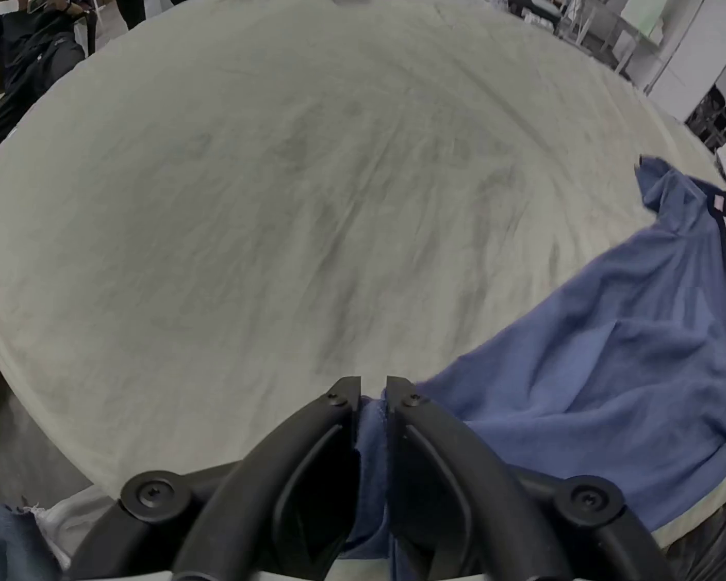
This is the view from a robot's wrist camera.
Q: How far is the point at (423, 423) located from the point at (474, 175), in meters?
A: 0.202 m
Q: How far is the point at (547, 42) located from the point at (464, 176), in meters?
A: 0.692 m
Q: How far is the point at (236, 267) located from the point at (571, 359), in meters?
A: 0.224 m
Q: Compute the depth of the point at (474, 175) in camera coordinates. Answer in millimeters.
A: 214 mm
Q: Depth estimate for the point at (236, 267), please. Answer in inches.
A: 6.6 in
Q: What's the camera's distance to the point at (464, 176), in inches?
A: 8.3 in
